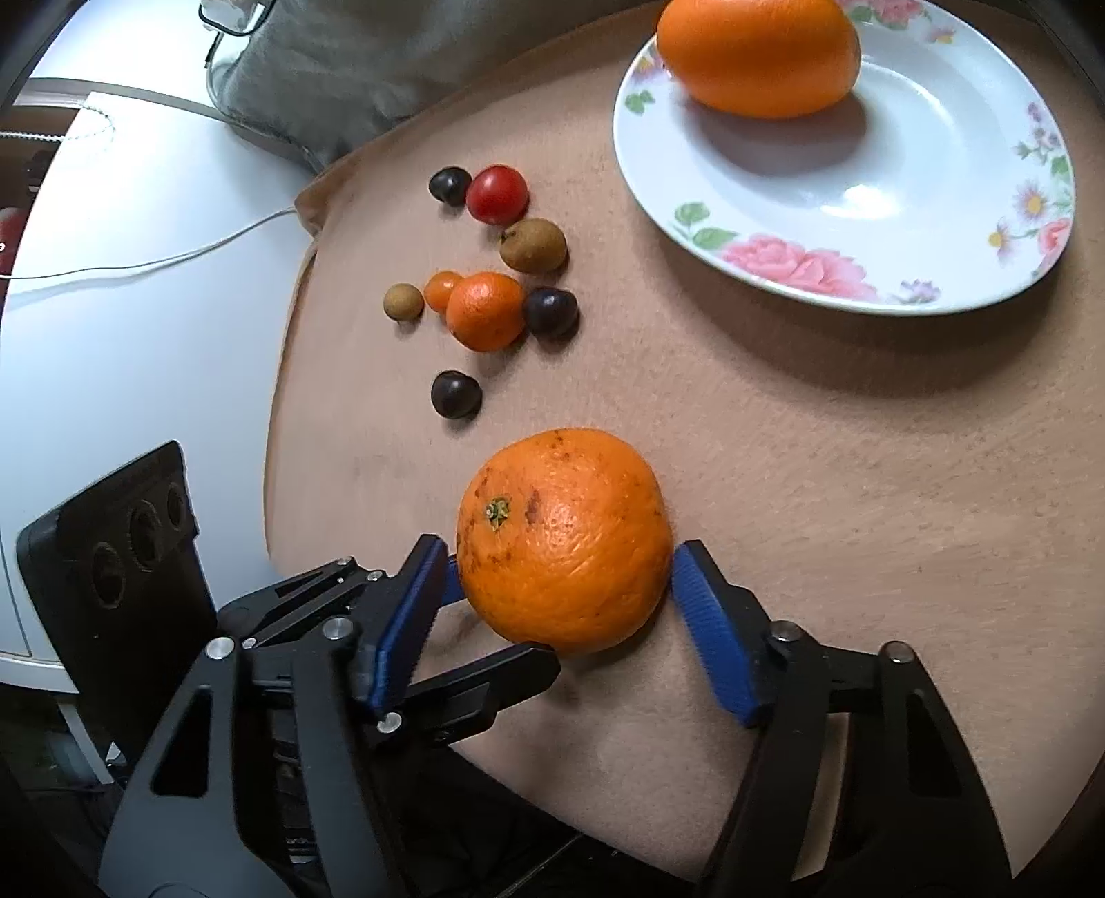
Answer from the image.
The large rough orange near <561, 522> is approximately 6 centimeters in width.
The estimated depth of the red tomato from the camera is 19 centimeters.
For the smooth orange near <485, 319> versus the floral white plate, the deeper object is the smooth orange.
